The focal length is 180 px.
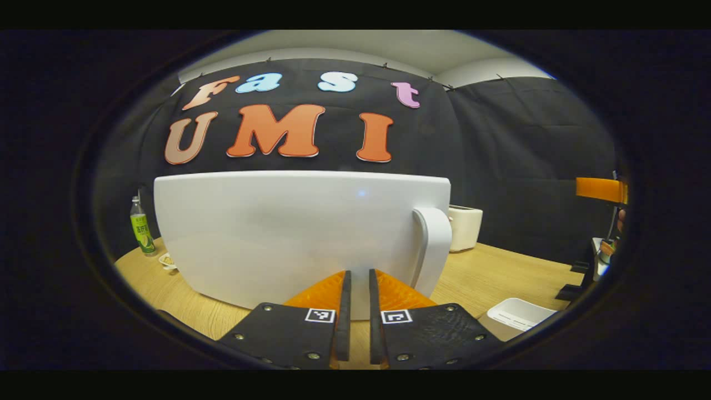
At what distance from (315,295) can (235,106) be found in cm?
84.5

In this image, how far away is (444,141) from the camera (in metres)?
0.70

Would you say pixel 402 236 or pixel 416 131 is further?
pixel 416 131

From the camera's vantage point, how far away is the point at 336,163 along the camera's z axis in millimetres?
638

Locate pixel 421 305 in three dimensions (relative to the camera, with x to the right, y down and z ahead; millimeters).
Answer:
(40, 69, 85)

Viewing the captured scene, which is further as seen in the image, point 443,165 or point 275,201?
point 443,165

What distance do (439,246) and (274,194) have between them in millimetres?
139

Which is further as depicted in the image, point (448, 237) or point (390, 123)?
point (390, 123)

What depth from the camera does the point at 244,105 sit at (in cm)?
53.6

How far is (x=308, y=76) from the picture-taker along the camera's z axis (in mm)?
603

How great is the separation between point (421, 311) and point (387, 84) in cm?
90.9

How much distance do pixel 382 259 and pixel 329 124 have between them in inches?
25.22

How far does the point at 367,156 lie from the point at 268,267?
0.58 m

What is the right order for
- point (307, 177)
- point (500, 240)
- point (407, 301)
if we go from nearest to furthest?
1. point (407, 301)
2. point (307, 177)
3. point (500, 240)

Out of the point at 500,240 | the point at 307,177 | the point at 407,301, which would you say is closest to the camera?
the point at 407,301

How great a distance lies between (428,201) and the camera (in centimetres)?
14.3

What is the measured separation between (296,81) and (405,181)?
82.2 cm

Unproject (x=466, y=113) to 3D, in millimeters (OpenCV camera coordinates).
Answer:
(581, -538, 680)

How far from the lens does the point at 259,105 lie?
55.6 centimetres

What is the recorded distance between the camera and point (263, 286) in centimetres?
14.2

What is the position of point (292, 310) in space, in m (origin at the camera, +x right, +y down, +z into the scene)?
(-0.034, 0.064, 0.074)

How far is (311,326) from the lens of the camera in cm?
6.2

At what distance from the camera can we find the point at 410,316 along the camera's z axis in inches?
2.72
